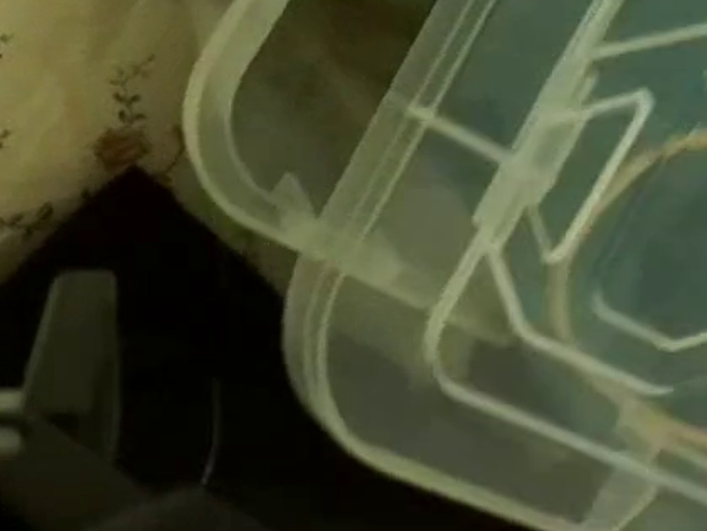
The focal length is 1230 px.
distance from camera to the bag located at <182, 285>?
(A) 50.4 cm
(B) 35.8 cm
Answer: (A)
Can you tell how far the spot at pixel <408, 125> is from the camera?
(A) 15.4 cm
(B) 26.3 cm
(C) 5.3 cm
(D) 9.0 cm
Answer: (B)
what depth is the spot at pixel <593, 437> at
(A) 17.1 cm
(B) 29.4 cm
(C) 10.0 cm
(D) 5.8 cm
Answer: (B)
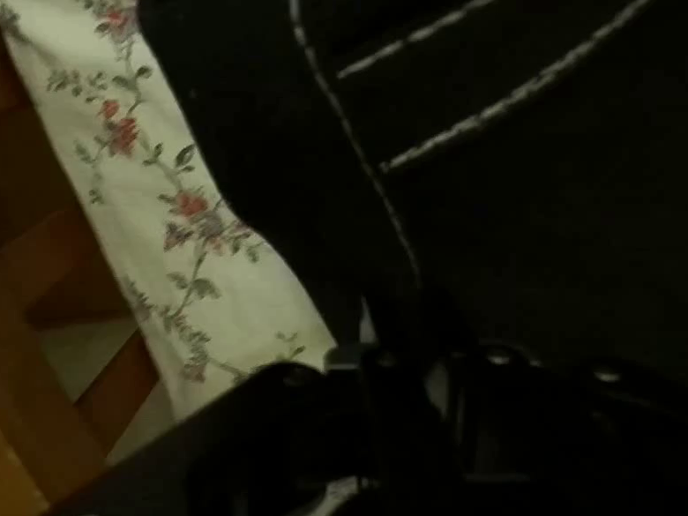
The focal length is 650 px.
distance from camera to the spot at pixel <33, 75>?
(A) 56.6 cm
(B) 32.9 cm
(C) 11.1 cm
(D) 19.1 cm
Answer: (B)
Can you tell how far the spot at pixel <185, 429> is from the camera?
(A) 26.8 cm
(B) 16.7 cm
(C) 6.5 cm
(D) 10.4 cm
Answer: (D)
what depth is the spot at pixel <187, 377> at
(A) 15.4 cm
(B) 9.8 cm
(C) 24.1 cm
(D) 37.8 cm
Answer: (D)
